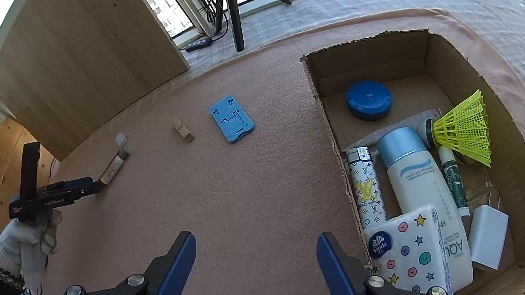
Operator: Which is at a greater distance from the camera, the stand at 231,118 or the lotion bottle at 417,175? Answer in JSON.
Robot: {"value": "stand"}
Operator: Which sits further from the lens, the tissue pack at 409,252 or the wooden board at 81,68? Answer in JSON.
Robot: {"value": "wooden board"}
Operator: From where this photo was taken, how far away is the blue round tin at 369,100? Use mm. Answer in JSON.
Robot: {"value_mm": 198}
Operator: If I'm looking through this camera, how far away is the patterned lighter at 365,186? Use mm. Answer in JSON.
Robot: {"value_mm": 173}
